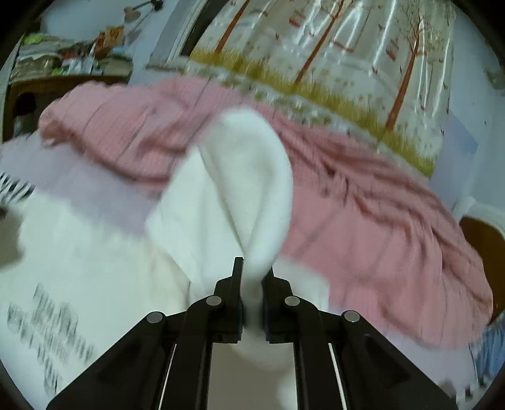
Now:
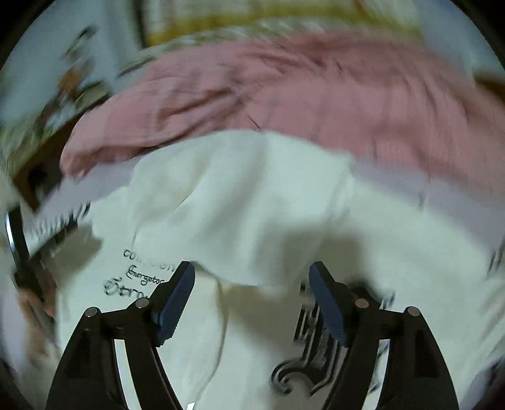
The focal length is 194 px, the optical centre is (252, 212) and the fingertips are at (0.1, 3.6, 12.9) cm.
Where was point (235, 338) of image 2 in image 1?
out of view
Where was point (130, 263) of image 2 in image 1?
[39, 305]
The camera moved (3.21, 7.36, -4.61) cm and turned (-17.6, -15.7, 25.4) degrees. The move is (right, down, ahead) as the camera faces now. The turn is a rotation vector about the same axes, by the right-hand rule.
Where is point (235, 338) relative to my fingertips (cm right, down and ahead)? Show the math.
Match in image 1: out of view, so can't triangulate
Depth ~ 15.7 cm
Right of the camera ~ -1.6 cm
Down from the camera ~ 12.1 cm
From the fingertips = (right, down, depth) - fingertips = (-1.6, 12.1, 15.7) - (0.1, 3.6, 12.9) = (-1.7, 8.5, 2.8) cm
Between the fingers? no
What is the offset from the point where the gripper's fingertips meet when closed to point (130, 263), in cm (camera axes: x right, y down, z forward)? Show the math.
Match in image 1: (39, 305)
Lens distortion: too large to triangulate
Depth ~ 22.4 cm
Right of the camera ~ -16.9 cm
Down from the camera ~ 7.1 cm
From the fingertips = (right, down, depth) - fingertips = (-16.9, 7.1, 22.4) - (0.1, 3.6, 12.9) = (-17.0, 3.5, 9.5) cm
Between the fingers? no
